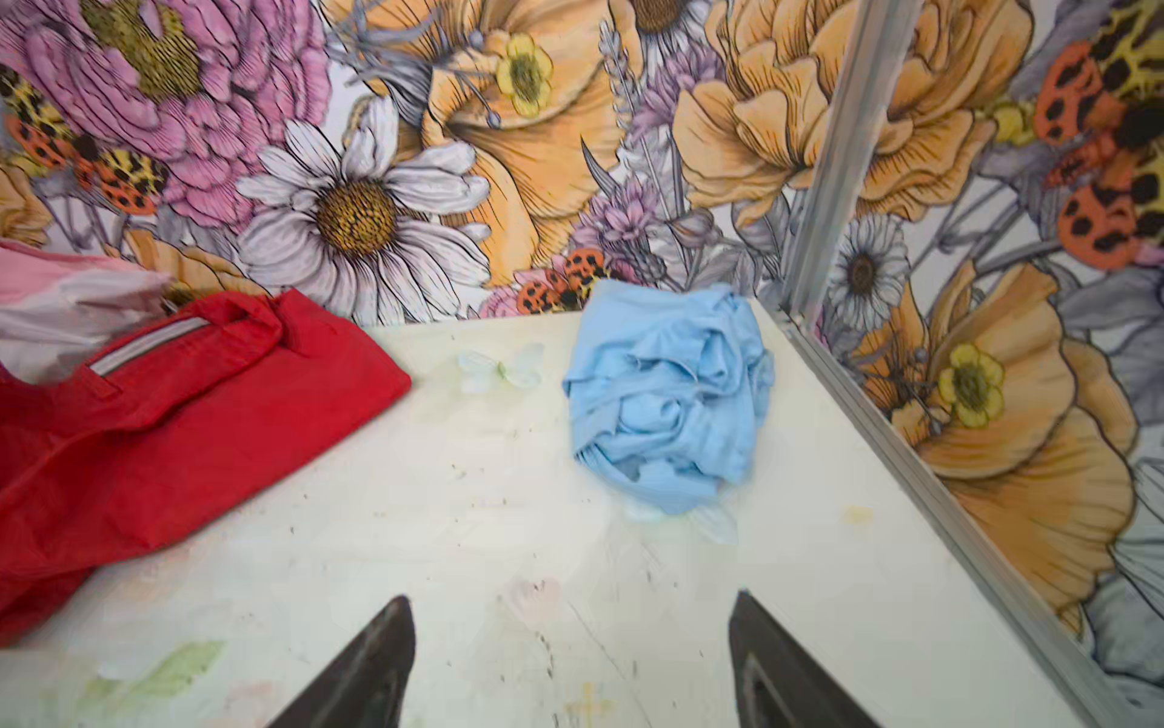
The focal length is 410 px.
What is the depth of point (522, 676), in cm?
23.7
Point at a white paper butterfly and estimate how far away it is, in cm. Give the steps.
Location: (482, 370)
Edges: (461, 373), (540, 365)
Size in pixels = sqrt((540 - 461)**2 + (373 - 365)**2) = 79 px
True size ~ 9.0 cm
Distance from the camera = focal length * true size / size in pixels = 410 * 9.0 / 79 = 46.7 cm
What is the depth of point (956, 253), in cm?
34.6
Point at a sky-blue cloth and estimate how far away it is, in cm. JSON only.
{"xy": [668, 380], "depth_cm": 30.8}
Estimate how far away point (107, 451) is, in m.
0.33
